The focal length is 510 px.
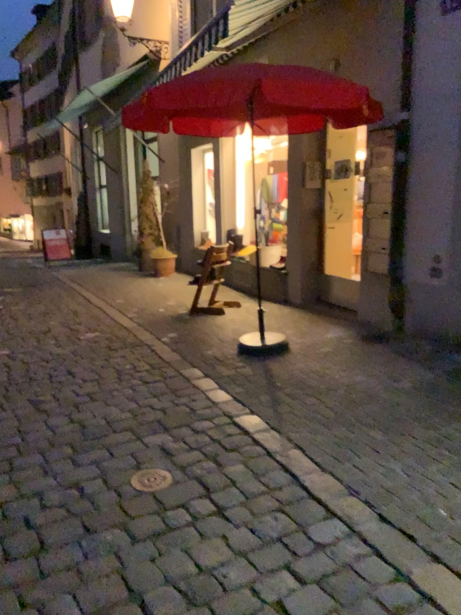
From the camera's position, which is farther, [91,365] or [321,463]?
[91,365]

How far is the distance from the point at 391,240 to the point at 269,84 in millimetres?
1874

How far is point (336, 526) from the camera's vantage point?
2020 mm

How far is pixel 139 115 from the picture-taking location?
12.0 feet

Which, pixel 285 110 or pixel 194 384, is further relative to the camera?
pixel 194 384

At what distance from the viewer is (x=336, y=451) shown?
2.56 metres

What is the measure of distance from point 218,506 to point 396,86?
3.56 metres

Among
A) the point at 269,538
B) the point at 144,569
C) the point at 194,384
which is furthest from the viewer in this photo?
the point at 194,384

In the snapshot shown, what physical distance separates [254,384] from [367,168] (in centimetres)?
223

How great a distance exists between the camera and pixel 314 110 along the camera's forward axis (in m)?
3.22

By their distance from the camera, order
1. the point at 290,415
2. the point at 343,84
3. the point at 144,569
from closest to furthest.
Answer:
the point at 144,569
the point at 290,415
the point at 343,84

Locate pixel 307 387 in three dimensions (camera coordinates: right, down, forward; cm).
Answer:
(51, 57, 338)

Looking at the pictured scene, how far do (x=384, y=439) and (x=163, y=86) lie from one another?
8.30ft

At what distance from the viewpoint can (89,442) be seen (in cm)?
273

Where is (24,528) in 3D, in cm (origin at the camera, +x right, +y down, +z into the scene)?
(-81, 90, 201)

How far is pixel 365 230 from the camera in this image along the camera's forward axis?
4.56 meters

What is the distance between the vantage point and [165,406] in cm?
322

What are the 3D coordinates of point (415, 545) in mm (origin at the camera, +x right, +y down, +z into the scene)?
(687, 904, 1888)

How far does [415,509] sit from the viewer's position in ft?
6.82

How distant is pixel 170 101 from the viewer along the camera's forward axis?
3266 mm

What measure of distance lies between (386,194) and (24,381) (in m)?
3.21

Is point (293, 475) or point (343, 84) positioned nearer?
point (293, 475)

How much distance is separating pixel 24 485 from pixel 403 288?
3279 millimetres
